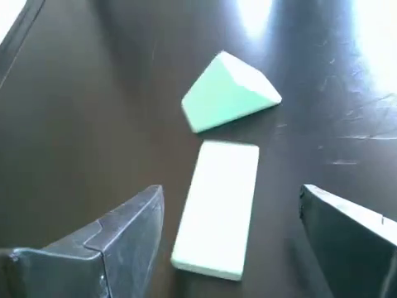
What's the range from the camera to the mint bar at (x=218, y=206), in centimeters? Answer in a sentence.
From where the picture was taken, the mint bar at (x=218, y=206) is about 12.3 cm away.
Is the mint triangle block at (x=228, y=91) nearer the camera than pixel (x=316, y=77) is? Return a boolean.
true
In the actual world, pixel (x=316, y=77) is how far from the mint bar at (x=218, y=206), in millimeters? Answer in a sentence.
The actual distance between pixel (x=316, y=77) and the mint bar at (x=218, y=206) is close to 122 mm.
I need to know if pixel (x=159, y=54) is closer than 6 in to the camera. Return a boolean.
false
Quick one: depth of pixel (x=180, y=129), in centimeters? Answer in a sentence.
Seen from the camera, pixel (x=180, y=129) lies at a depth of 17.3 cm.
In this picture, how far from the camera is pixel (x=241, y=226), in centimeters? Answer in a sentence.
Pixel (x=241, y=226) lies at roughly 11.8 cm from the camera.
